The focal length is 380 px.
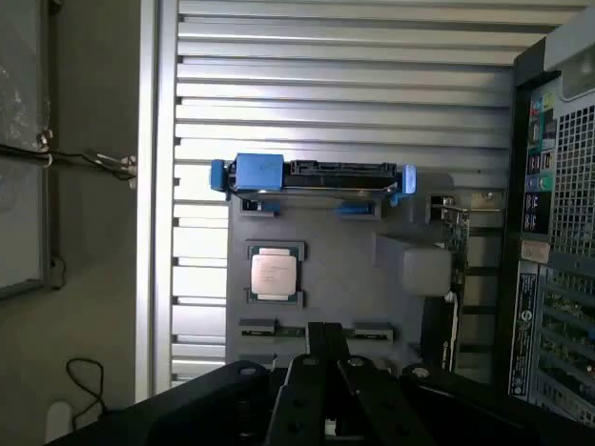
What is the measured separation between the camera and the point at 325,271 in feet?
1.197

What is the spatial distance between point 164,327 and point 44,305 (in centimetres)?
113.0

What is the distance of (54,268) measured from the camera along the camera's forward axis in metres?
1.203

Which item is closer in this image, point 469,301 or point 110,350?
point 469,301

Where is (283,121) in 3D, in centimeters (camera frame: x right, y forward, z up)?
(-1.4, 37.1, 10.0)

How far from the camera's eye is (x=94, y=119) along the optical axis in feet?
3.947

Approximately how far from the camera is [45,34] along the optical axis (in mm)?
1144

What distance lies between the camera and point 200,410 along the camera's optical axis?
0.288ft

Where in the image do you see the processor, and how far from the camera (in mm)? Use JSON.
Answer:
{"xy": [273, 274], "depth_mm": 352}

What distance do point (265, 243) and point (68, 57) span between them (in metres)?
1.237

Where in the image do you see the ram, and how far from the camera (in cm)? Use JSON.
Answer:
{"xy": [267, 329], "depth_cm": 34.5}

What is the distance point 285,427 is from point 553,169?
331 mm

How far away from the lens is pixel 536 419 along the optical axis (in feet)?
0.266

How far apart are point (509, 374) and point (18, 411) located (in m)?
1.555

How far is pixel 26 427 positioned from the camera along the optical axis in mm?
1261

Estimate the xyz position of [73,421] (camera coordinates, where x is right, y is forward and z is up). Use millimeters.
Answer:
(-761, 1249, -677)

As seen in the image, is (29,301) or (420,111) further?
(29,301)

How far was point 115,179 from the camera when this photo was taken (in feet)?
3.959

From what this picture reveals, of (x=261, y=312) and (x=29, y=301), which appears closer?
(x=261, y=312)
